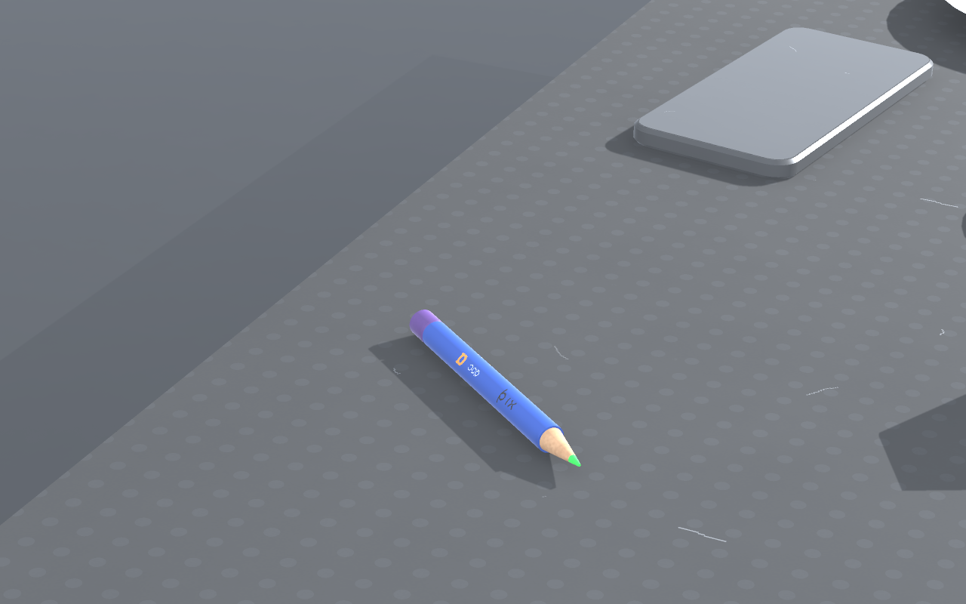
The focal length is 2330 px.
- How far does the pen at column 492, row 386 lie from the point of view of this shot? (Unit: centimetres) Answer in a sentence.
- The pen at column 492, row 386 lies at roughly 73.7 cm from the camera.
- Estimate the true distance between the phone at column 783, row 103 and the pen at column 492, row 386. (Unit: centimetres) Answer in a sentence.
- As the crow flies, the phone at column 783, row 103 to the pen at column 492, row 386 is 27.8 cm.
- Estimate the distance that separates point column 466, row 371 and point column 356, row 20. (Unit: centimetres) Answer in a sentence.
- The direct distance between point column 466, row 371 and point column 356, row 20 works out to 308.7 cm.
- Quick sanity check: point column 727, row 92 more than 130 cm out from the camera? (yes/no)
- no
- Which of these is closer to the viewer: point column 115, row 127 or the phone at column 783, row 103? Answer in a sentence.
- Comparing point column 115, row 127 and the phone at column 783, row 103, the smaller distance from the camera belongs to the phone at column 783, row 103.
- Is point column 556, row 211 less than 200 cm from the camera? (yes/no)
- yes
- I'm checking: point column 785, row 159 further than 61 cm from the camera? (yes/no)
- yes
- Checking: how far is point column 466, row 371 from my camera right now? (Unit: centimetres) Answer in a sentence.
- The z-distance from the camera to point column 466, row 371 is 74.9 cm.
